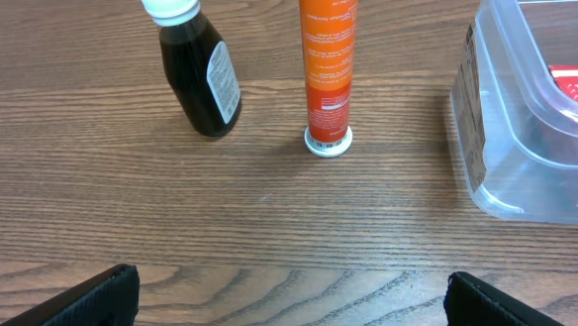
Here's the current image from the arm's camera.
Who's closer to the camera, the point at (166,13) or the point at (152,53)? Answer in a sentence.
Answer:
Of the two, the point at (166,13) and the point at (152,53), the one nearest the camera is the point at (166,13).
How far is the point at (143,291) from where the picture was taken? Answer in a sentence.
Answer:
The distance from the camera to the point at (143,291) is 7.5 in.
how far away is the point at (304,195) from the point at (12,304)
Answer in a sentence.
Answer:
The point at (12,304) and the point at (304,195) are 7.6 in apart.
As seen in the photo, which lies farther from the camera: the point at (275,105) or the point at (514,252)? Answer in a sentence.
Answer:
Looking at the point at (275,105) and the point at (514,252), the one further back is the point at (275,105).
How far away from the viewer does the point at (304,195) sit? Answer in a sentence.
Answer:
The point at (304,195) appears at a camera distance of 8.4 in.
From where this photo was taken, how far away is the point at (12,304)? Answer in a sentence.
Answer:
The distance between the lens and the point at (12,304) is 7.7 in.
